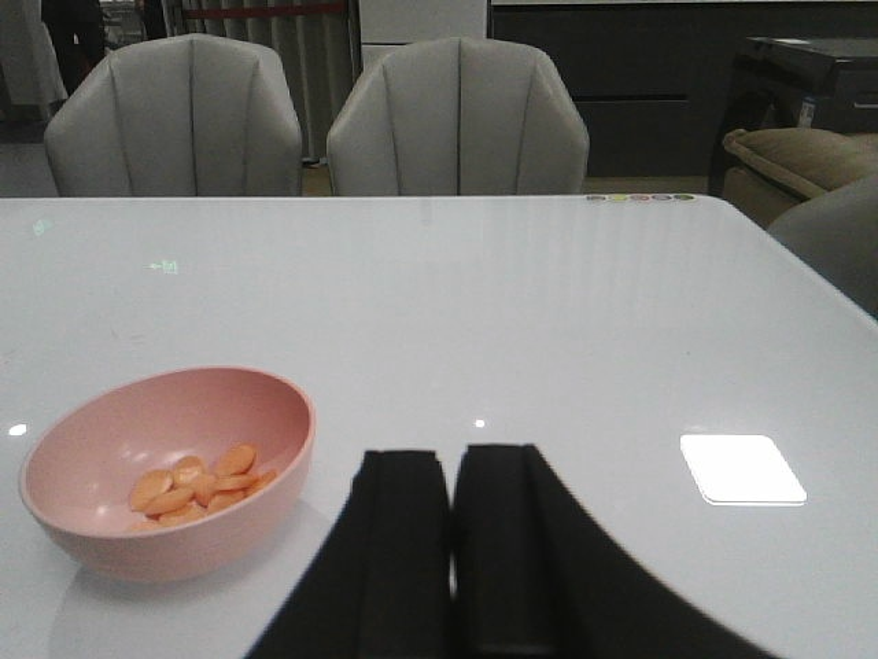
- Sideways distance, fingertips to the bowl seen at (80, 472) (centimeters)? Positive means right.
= -17.5
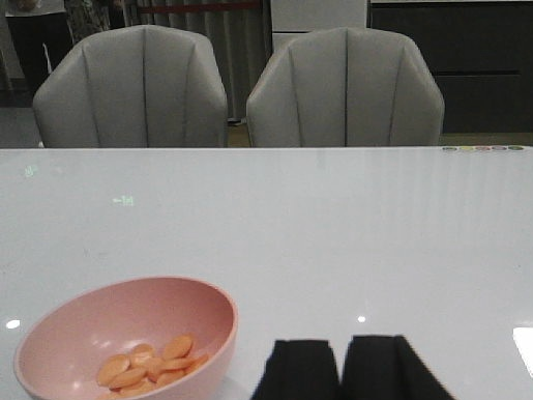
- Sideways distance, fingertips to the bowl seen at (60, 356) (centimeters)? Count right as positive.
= -17.5
